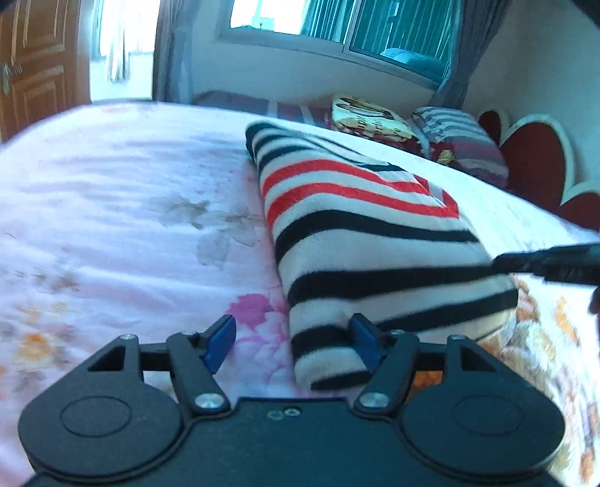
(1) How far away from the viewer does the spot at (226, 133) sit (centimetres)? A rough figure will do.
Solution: 38
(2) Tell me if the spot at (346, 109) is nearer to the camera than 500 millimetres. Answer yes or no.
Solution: no
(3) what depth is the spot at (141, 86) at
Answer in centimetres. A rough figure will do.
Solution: 241
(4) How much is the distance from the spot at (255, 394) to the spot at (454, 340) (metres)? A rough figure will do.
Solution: 0.11
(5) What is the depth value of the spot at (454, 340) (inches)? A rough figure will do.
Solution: 3
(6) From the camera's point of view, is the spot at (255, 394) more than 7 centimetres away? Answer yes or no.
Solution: yes
